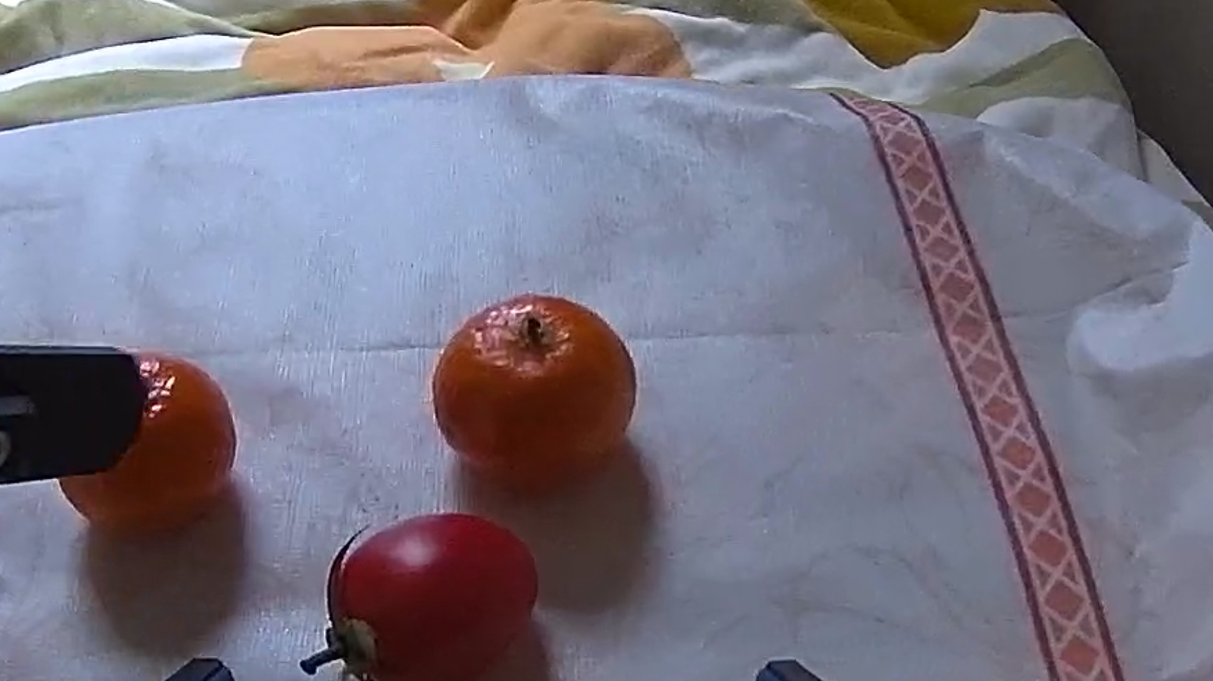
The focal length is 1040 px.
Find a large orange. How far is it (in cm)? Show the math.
Location: (529, 385)
Opposite edges: (466, 461), (605, 322)
Size in pixels = sqrt((605 - 466)^2 + (461 - 322)^2) = 197 px
Physical size ≈ 3.8 cm
Distance = focal length * physical size / size in pixels = 1040 * 3.8 / 197 = 20.1 cm
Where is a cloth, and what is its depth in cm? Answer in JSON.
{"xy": [975, 435], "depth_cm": 21.2}
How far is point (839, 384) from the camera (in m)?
0.22
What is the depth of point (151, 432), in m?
0.19
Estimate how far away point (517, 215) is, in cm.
26.6
